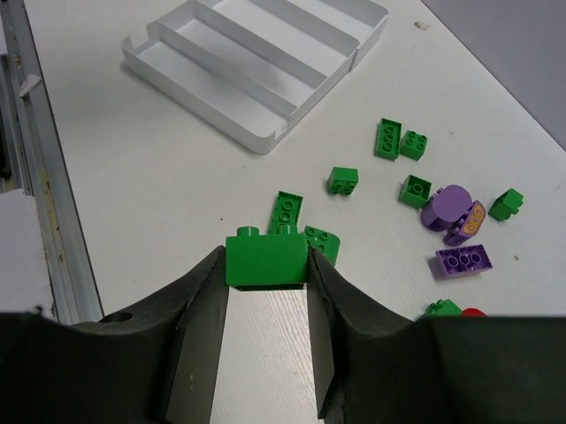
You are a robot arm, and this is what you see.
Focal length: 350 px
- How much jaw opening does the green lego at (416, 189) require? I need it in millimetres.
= 38
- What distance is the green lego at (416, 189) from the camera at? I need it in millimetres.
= 460
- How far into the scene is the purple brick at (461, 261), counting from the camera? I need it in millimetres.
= 421
